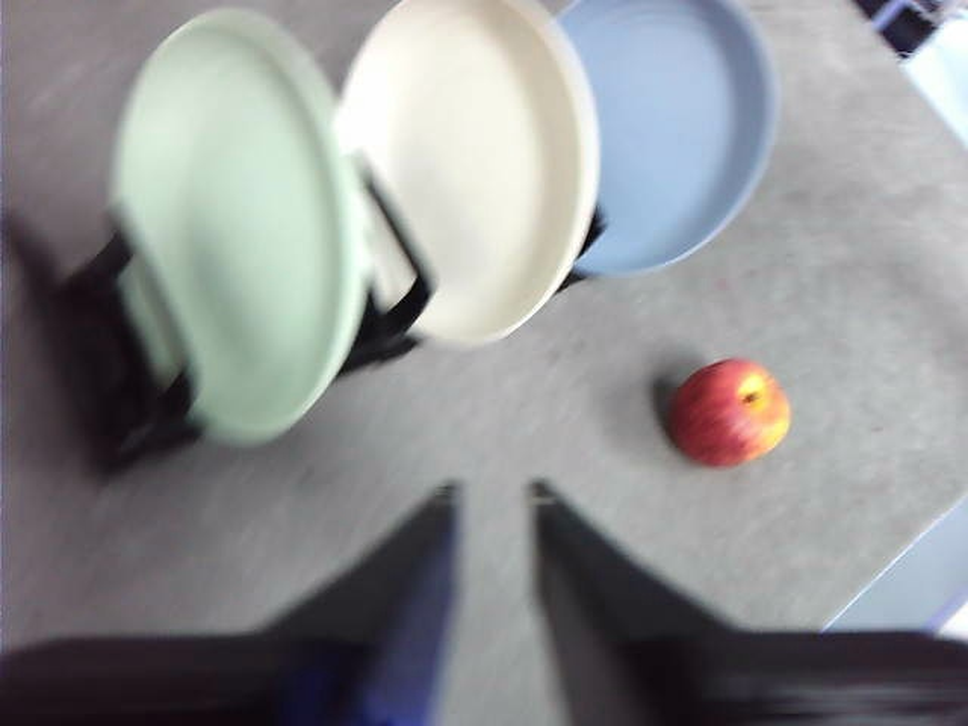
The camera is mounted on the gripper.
The real-world width of the apple at (731, 412) is close to 3.3 inches.
Between the green plate at (242, 227) and the apple at (731, 412), the object deeper in the scene is the apple.
